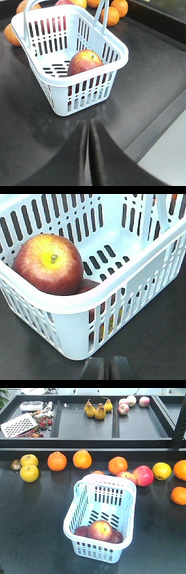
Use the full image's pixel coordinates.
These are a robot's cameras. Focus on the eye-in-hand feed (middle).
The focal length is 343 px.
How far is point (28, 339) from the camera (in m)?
0.450
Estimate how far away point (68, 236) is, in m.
0.499
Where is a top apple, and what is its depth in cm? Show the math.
Position in the image: (48, 263)
Endpoints: (20, 248), (82, 279)
Apparent size = sqrt((82 - 20)**2 + (279 - 248)**2) = 69 px
Actual size ~ 7.2 cm
Depth = focal length * actual size / apparent size = 343 * 7.2 / 69 = 35.8 cm
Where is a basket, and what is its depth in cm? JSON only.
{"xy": [92, 305], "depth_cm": 30.0}
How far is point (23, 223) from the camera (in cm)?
42.5
